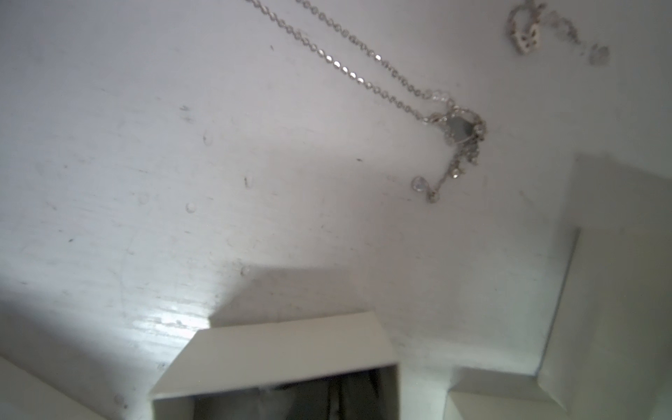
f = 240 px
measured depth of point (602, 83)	4.0 inches.
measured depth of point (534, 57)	3.9 inches.
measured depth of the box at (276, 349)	3.1 inches.
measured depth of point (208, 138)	3.6 inches.
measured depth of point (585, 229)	4.0 inches.
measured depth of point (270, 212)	3.7 inches.
